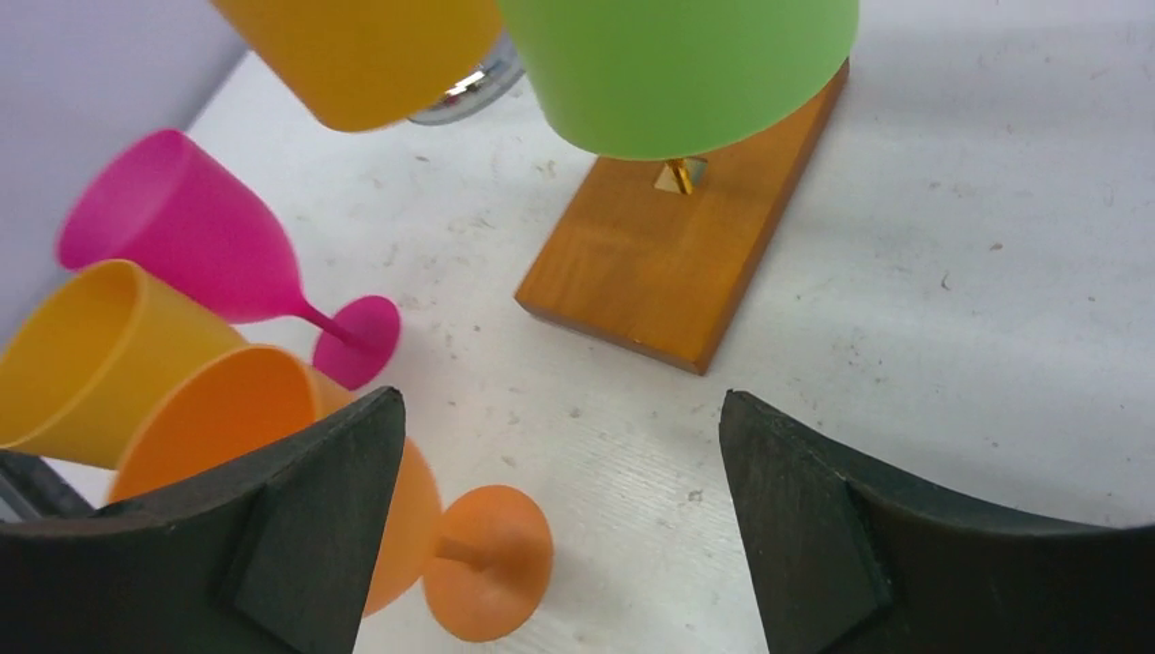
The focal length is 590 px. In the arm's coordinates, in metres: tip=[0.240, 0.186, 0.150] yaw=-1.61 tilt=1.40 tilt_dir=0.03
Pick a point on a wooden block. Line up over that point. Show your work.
Wooden block: at (643, 269)
Spot straight below the gripper: (694, 515)
Error right in the image ≈ -0.010 m
Error up in the image ≈ 0.127 m
Image right, in the arm's axes = (cos(yaw), sin(yaw)) = (cos(-1.61), sin(-1.61)) = (-0.039, -0.999)
Image up, in the arm's axes = (-sin(yaw), cos(yaw)) = (0.999, -0.039)
Move = error right × image right + error up × image up = -0.010 × (-0.039, -0.999) + 0.127 × (0.999, -0.039) = (0.127, 0.005) m
Target = tip + move = (0.240, 0.186) + (0.127, 0.005) = (0.367, 0.191) m
Length of the move = √(0.127² + 0.005²) = 0.127 m
Lined up before the move (within 0.02 m)? 0.127 ≥ 0.02, so no
